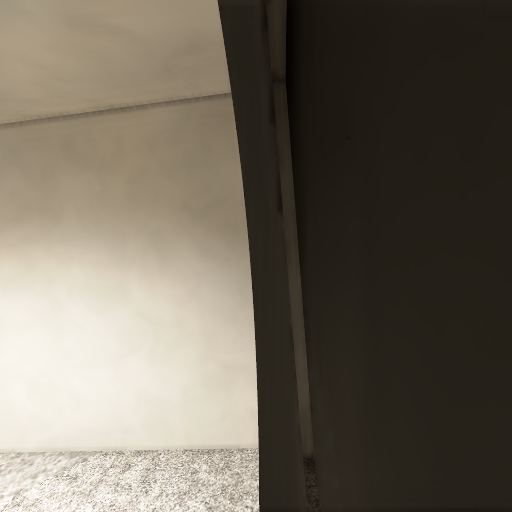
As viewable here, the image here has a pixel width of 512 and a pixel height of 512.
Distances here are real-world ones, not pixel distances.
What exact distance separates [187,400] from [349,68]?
8.213ft

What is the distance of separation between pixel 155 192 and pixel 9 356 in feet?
5.885

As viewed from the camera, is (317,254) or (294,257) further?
(294,257)

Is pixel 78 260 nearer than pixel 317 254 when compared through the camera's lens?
No

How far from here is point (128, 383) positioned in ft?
7.807

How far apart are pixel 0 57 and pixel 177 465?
2.659 meters

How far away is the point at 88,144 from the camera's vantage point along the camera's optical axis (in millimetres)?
2136

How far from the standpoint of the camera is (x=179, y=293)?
2.236 metres

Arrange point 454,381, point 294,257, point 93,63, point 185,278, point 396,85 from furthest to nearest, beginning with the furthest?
point 185,278, point 294,257, point 93,63, point 396,85, point 454,381

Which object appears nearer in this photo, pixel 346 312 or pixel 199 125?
pixel 346 312

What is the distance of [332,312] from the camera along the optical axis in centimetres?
58.7

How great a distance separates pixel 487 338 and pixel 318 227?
0.597 meters

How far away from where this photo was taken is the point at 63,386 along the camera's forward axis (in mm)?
2435

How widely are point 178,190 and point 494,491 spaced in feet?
7.120

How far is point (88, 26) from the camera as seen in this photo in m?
1.218

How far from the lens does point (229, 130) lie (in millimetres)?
2039

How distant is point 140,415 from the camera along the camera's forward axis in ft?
7.911

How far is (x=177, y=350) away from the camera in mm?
2303

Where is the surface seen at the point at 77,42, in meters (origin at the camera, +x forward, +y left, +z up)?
(1.315, 0.766, 0.916)

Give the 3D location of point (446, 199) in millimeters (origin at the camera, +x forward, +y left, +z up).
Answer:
(146, -91, 27)

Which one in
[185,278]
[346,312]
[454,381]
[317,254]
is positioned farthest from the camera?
[185,278]

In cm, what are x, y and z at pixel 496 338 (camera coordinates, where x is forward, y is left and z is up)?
(11.8, -9.3, -3.2)

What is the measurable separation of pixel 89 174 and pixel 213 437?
7.121 ft
